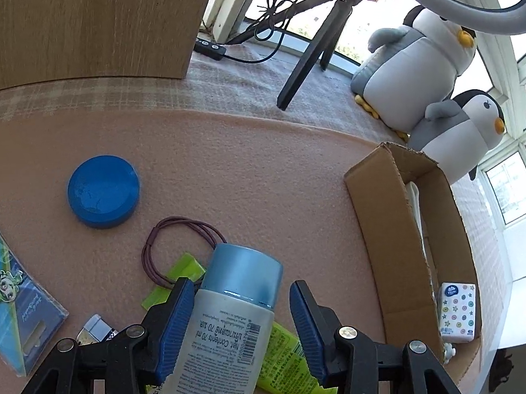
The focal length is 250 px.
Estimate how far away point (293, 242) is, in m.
0.191
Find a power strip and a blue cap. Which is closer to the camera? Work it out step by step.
Power strip: at (212, 49), depth: about 24.5 cm
Blue cap: at (245, 274), depth: about 12.5 cm
Depths: 12.5 < 24.5
Closer to the camera: blue cap
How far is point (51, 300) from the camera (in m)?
0.106
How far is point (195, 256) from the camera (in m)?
0.158
